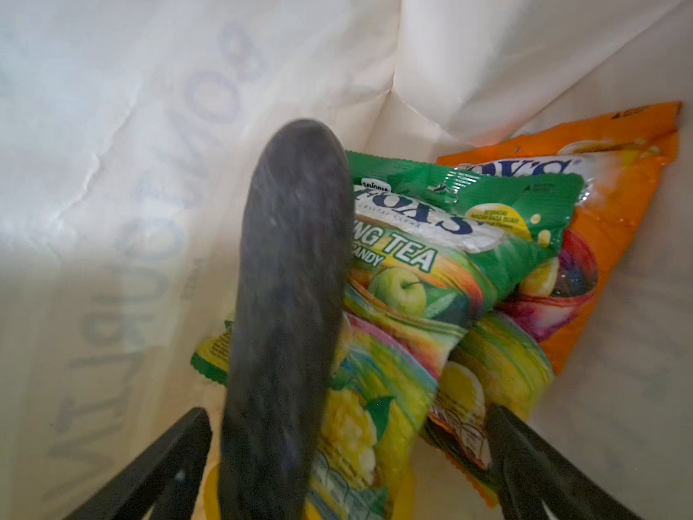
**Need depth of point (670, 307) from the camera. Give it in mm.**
99

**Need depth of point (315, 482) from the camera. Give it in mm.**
94

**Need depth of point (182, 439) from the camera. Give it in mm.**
80

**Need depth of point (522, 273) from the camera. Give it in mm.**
108

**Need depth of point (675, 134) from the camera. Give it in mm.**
100

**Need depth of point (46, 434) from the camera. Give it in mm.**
113

